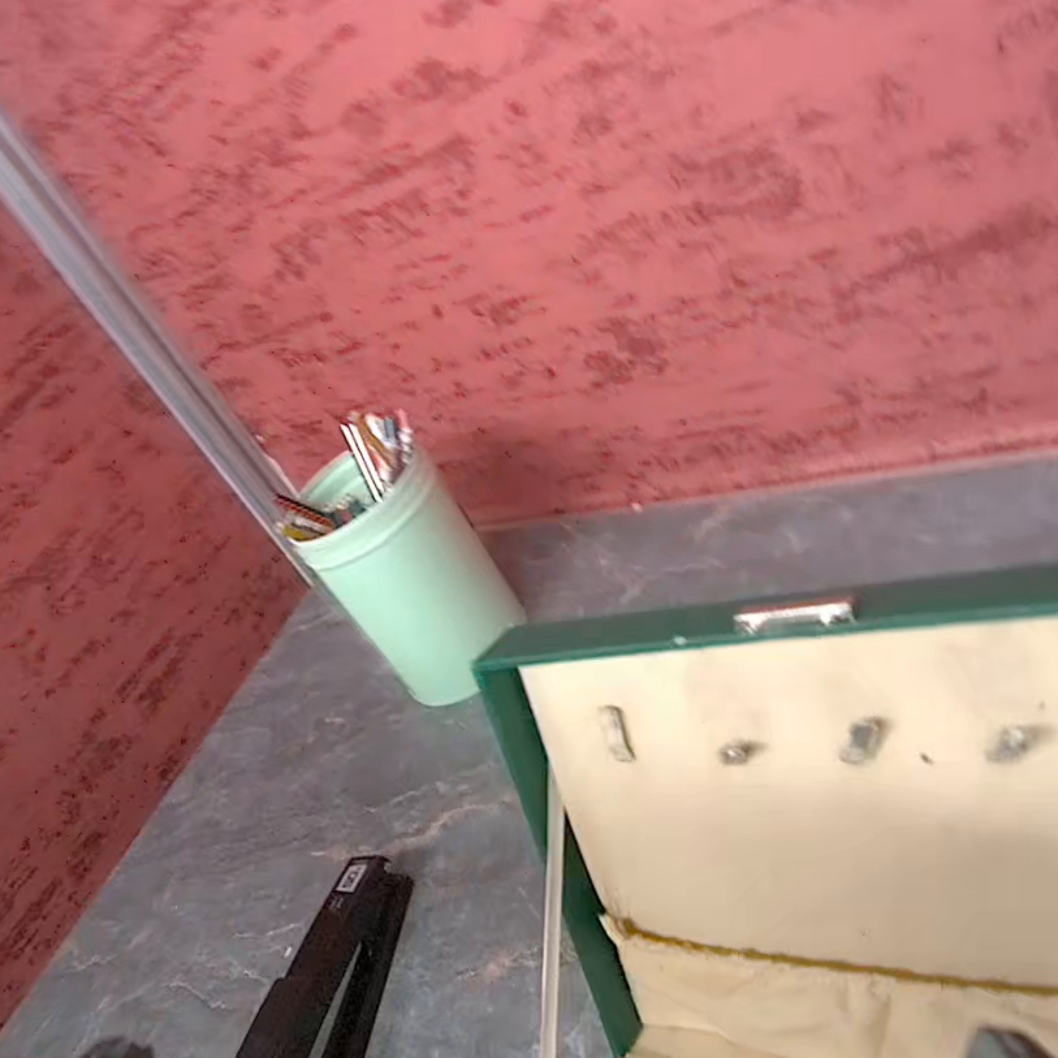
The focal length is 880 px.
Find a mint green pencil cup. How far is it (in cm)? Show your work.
Position in the image: (400, 565)
Edges: (364, 633), (481, 544)
Apparent size = √((481 - 364)² + (633 - 544)²) = 147 px
Actual size ≈ 9.8 cm
Distance from the camera = focal length · actual size / apparent size = 880 · 9.8 / 147 = 58.7 cm
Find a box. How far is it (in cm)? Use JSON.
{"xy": [929, 810], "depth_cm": 26.0}
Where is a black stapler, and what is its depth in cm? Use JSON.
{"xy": [322, 1000], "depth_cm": 45.9}
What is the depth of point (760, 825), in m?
0.293
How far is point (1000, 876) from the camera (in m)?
0.257
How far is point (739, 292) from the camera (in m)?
0.570
